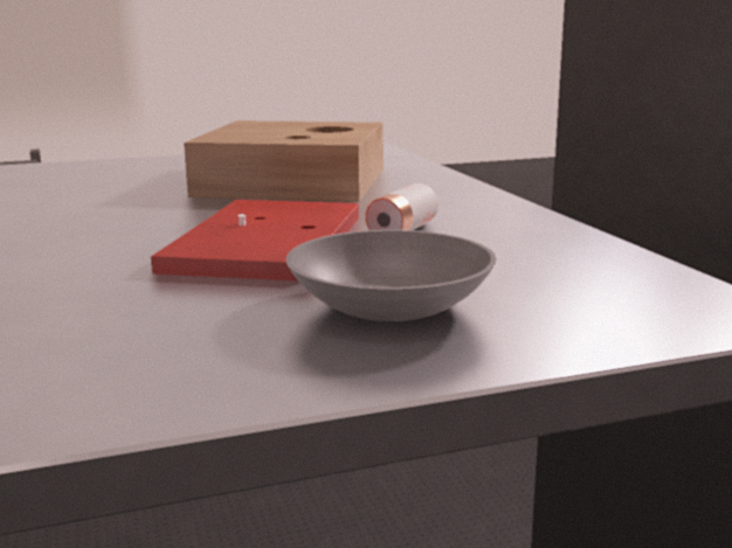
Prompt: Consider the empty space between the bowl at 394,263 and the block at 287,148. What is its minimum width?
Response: approximately 21.9 cm

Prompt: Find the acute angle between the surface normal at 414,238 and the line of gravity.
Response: approximately 61°

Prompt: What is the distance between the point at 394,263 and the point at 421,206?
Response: approximately 12.2 cm

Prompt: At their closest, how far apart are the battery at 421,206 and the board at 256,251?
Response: approximately 1.7 cm

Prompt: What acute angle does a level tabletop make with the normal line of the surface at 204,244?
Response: approximately 90°

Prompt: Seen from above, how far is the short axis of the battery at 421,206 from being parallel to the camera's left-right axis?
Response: approximately 29°

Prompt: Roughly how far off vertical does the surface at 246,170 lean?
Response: approximately 0°

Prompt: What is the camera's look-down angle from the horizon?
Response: approximately 17°

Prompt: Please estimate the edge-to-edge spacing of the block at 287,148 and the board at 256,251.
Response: approximately 5.9 cm

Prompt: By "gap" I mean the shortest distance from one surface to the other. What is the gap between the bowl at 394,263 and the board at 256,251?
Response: approximately 1.6 cm

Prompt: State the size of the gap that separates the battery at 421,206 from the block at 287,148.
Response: approximately 8.3 cm

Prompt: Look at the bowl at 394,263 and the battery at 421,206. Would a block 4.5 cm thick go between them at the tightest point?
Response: yes

